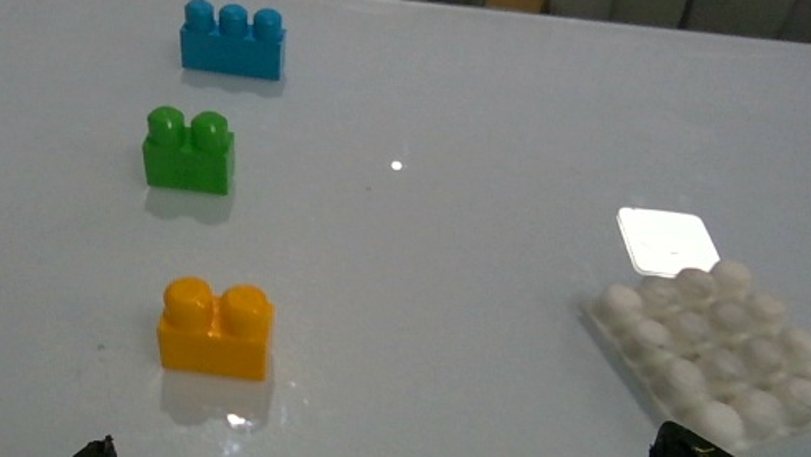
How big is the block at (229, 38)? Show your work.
Physical size ≈ 9.9 cm
Edges: (182, 32), (283, 46)
Apparent size = √((283 − 182)² + (46 − 32)²) = 102 px
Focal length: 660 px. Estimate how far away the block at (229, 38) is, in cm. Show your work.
Distance from the camera = focal length × physical size / apparent size = 660 × 9.9 / 102 = 64.1 cm
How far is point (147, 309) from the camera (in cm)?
43.9
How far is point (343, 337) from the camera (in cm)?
43.5
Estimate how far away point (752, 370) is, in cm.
40.7
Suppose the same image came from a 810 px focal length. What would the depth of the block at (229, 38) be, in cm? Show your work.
Distance from the camera = focal length × physical size / apparent size = 810 × 9.9 / 102 = 78.6 cm
